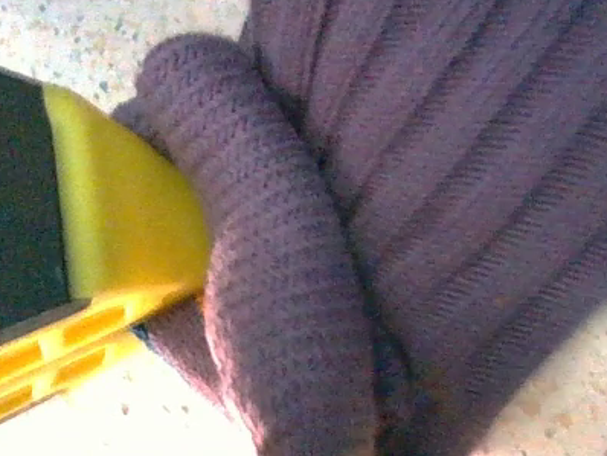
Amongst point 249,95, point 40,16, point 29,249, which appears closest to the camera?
point 29,249

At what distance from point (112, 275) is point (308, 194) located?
3.2cm

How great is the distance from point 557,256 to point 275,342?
4.8 centimetres

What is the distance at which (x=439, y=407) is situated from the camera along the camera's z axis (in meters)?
0.10

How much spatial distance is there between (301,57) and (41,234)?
0.178ft

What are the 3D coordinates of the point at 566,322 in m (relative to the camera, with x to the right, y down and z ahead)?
(0.044, 0.016, 0.096)

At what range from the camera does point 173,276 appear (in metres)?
0.10

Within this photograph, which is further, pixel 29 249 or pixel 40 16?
pixel 40 16

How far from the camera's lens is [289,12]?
11.1 centimetres

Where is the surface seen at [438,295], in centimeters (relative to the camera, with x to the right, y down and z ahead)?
(2.3, 1.2, 10.2)

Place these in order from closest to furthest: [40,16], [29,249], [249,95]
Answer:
[29,249], [249,95], [40,16]

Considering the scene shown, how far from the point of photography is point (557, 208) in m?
0.09

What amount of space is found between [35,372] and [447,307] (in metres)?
0.07

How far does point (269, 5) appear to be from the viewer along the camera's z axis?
0.374ft

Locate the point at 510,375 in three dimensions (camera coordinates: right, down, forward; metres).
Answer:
(0.036, 0.026, 0.101)

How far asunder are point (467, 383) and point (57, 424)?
0.419ft

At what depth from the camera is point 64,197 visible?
0.287ft

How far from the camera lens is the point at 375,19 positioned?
0.10 meters

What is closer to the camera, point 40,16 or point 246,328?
point 246,328

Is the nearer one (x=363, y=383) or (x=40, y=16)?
(x=363, y=383)

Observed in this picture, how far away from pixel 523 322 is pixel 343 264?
0.03m

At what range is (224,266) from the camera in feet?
0.31

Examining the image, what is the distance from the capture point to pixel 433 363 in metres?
0.10
